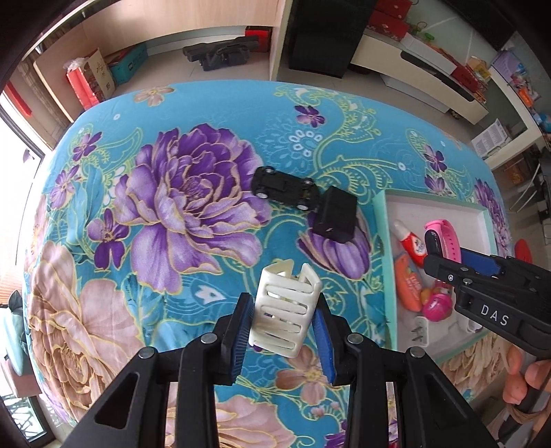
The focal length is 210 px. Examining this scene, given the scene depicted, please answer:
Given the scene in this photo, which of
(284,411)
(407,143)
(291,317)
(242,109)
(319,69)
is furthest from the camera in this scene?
(319,69)

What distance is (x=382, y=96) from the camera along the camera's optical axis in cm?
95.9

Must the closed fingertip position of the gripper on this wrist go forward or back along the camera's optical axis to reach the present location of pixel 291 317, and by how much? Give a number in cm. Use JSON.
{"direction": "back", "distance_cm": 2.1}

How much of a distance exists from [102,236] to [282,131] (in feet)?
0.87

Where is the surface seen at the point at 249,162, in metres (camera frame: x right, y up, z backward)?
(-0.036, 0.095, -0.238)

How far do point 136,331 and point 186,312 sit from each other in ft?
0.22

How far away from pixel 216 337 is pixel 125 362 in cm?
20.0

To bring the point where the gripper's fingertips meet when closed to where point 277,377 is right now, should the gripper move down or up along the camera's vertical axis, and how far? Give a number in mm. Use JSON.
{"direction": "down", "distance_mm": 104}

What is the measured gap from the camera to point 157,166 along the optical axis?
0.722 ft

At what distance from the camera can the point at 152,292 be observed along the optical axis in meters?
0.19

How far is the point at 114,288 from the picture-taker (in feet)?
0.60

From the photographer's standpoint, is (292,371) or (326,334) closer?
(326,334)

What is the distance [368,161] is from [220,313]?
0.27 meters

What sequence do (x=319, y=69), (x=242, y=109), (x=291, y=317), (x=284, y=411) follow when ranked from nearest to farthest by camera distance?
(x=291, y=317), (x=284, y=411), (x=242, y=109), (x=319, y=69)

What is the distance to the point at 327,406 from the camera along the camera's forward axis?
18.3 cm

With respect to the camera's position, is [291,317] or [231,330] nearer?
[231,330]

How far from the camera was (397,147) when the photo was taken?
0.28 meters

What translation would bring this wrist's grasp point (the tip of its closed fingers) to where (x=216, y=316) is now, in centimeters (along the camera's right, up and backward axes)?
(-6.3, -3.8, -6.4)

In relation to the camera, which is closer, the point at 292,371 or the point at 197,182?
the point at 292,371

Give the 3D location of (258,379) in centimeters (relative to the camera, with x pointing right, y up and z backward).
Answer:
(-2.1, -13.9, -18.3)

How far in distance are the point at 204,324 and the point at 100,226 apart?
6.88 inches

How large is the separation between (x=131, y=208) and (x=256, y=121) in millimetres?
195

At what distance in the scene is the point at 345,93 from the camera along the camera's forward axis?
0.29 metres

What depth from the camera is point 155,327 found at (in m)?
0.18

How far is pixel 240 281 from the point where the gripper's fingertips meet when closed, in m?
0.09

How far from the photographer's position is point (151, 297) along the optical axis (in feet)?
0.61

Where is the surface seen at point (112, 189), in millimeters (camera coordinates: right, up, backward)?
(-217, 70, -204)
